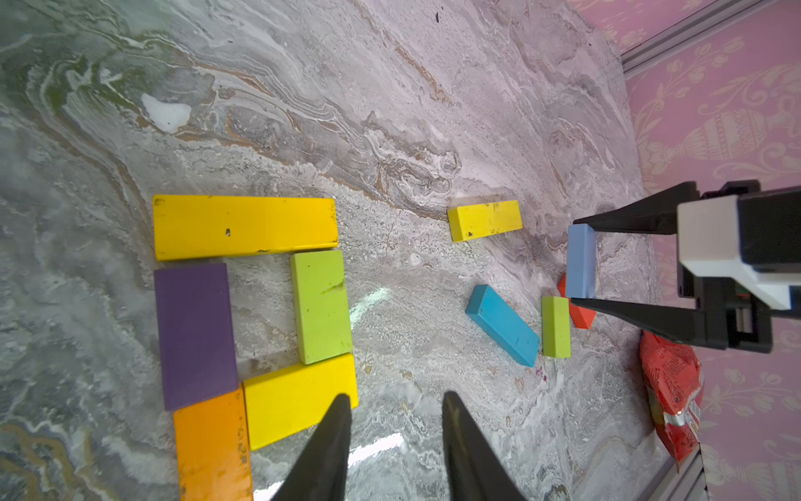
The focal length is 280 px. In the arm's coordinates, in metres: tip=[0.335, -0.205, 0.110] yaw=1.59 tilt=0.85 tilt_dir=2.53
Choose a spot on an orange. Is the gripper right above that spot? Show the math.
Orange: at (212, 446)
Where the gripper would land: (318, 362)
Gap right in the picture ≈ -0.049 m
Gap up in the picture ≈ -0.030 m
Picture right, in the arm's axes = (cos(yaw), sin(yaw)) = (cos(1.59), sin(1.59)) = (-0.019, 1.000)
Picture up, in the arm's axes = (-sin(yaw), cos(yaw)) = (-1.000, -0.019)
Move = gap right × picture right + gap up × picture up = -0.049 × (-0.019, 1.000) + (-0.030) × (-1.000, -0.019) = (0.031, -0.048) m
Target = tip + move = (0.335, -0.205) + (0.031, -0.048) = (0.366, -0.253) m
Distance to move = √(0.031² + (-0.048)²) = 0.057 m
Lined up (within 0.02 m)? 0.057 ≥ 0.02, so no
